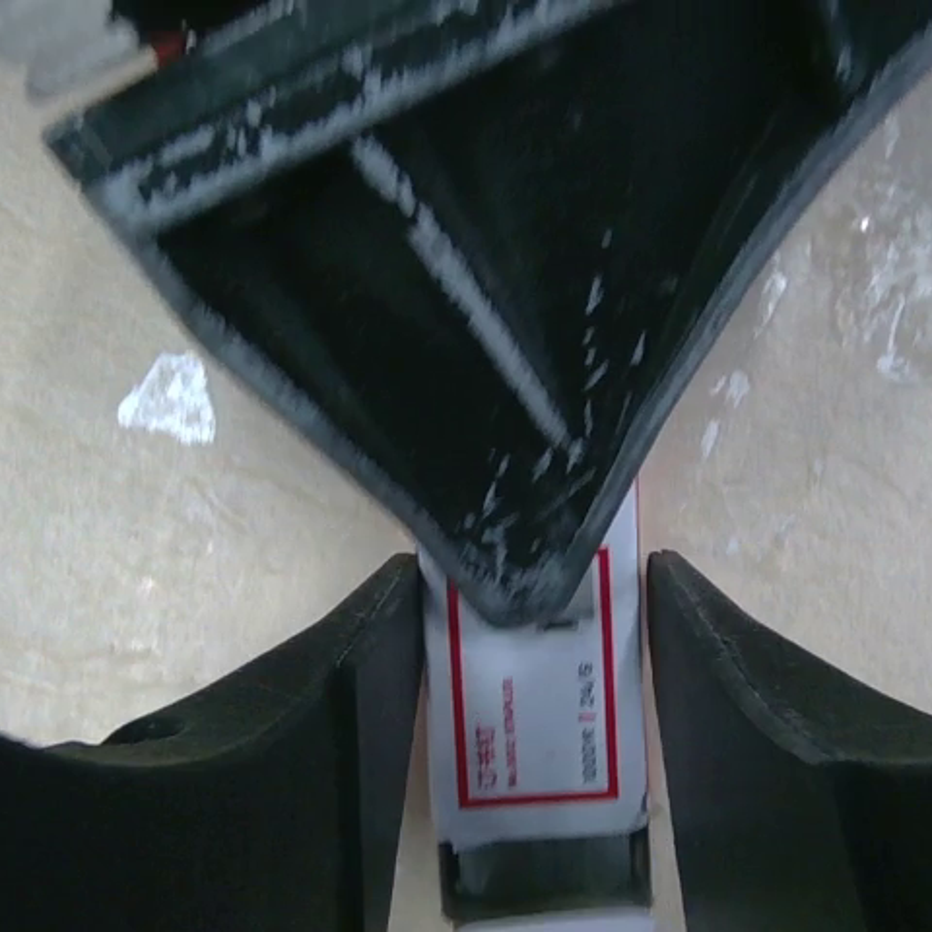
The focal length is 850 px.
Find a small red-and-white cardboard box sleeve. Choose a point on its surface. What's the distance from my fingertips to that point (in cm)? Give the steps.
Where the fingertips would meet: pixel (534, 566), depth: about 15.0 cm
Small red-and-white cardboard box sleeve: pixel (536, 684), depth: about 13.9 cm
Ahead = object depth - fingertip depth = 13.9 - 15.0 = -1.1 cm
Right of the fingertips: about 0.0 cm
Down from the fingertips: about 1.8 cm
Total distance = sqrt(ahead^2 + right^2 + down^2) = sqrt((-1.1)^2 + 0.0^2 + 1.8^2) = 2.1 cm
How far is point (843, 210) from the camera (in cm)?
15.7
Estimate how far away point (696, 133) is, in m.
0.078
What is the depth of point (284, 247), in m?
0.080
